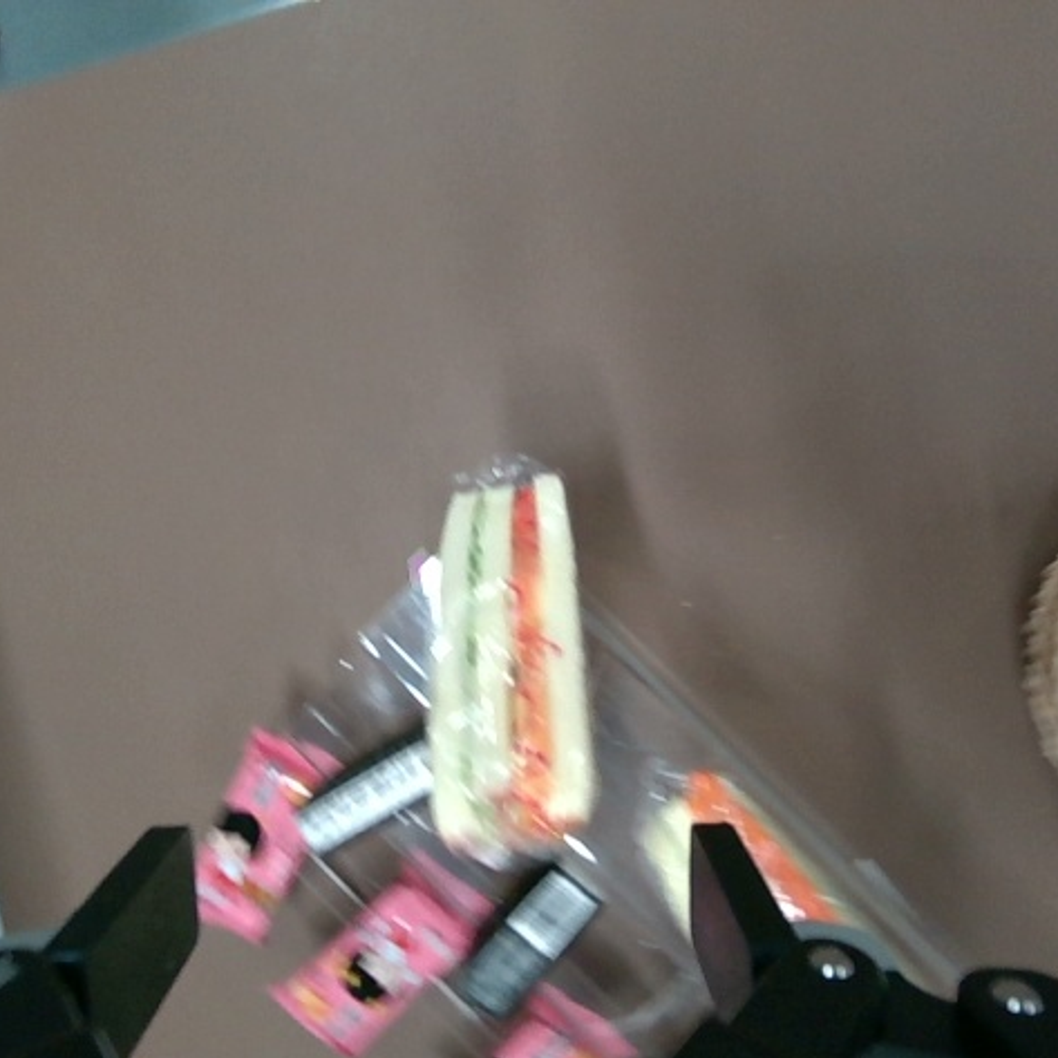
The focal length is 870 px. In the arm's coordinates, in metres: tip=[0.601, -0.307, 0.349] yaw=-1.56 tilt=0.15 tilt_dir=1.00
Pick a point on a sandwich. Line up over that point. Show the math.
Sandwich: at (508, 660)
Where the gripper would land: (525, 680)
Gap right in the image ≈ -0.007 m
Gap up in the image ≈ 0.005 m
Image right, in the arm's axes = (cos(yaw), sin(yaw)) = (cos(-1.56), sin(-1.56)) = (0.011, -1.000)
Image up, in the arm's axes = (-sin(yaw), cos(yaw)) = (1.000, 0.011)
Move = gap right * image right + gap up * image up = -0.007 * (0.011, -1.000) + 0.005 * (1.000, 0.011) = (0.005, 0.007) m
Target = tip + move = (0.601, -0.307) + (0.005, 0.007) = (0.606, -0.300) m
Distance to move = sqrt(0.005^2 + 0.007^2) = 0.009 m
Lined up already (within 0.02 m)? 0.009 < 0.02, so yes
